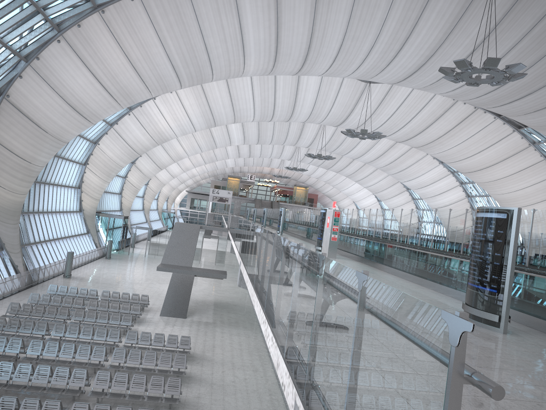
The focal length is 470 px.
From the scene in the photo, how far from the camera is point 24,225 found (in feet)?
105

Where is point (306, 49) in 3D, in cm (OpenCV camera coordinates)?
(203, -946, 2879)

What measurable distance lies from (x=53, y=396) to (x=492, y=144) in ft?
146

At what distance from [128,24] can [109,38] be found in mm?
1283

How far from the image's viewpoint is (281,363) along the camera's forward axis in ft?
14.9

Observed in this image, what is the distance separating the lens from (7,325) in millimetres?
19344

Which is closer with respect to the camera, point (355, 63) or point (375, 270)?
point (375, 270)

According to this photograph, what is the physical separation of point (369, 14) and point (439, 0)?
3630 mm

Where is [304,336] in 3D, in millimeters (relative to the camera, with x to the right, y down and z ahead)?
(237, 1000, 3598)

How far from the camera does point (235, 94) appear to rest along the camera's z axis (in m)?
43.7

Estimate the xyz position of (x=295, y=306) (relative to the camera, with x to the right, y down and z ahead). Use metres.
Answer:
(0.19, 0.88, 4.13)

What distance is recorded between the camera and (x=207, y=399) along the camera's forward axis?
15.6 meters

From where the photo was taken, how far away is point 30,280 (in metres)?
29.1

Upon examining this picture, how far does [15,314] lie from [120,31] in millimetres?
14809

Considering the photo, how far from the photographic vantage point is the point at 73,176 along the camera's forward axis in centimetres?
4228

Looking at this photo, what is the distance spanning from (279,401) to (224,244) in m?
36.5

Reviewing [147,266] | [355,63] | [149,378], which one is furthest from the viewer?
[147,266]

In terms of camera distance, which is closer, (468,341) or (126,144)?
(468,341)

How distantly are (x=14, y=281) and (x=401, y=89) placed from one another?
34.4 m

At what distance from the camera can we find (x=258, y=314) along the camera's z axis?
6988 mm

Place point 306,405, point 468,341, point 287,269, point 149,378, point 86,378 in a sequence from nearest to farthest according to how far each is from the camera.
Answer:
point 306,405 < point 287,269 < point 468,341 < point 86,378 < point 149,378

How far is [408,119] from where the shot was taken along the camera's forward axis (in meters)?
46.7

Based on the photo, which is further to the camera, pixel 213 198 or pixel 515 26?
pixel 213 198
